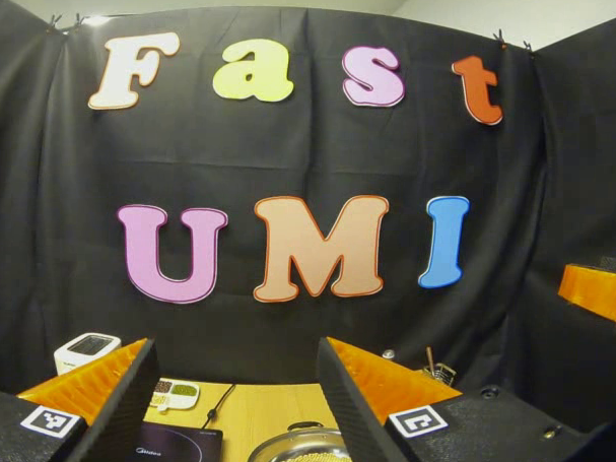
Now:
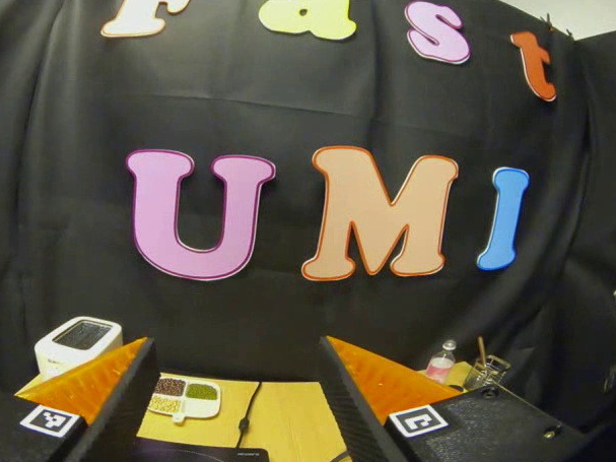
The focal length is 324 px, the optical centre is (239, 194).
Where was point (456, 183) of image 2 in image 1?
[387, 216]
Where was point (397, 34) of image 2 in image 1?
[333, 85]
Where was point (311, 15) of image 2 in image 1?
[255, 80]
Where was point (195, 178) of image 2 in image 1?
[169, 226]
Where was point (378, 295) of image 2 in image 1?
[325, 312]
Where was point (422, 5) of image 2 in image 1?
[360, 51]
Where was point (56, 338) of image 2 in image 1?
[69, 348]
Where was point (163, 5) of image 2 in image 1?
[136, 78]
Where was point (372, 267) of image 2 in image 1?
[314, 290]
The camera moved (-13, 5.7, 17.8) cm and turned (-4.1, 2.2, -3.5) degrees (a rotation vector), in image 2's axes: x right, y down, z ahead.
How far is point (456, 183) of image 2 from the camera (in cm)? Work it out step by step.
In image 1: (387, 216)
Lens distortion: too large to triangulate
Depth ≈ 59.9 cm
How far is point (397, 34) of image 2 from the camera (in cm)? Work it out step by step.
In image 1: (333, 85)
Lens distortion: too large to triangulate
Depth ≈ 61.4 cm
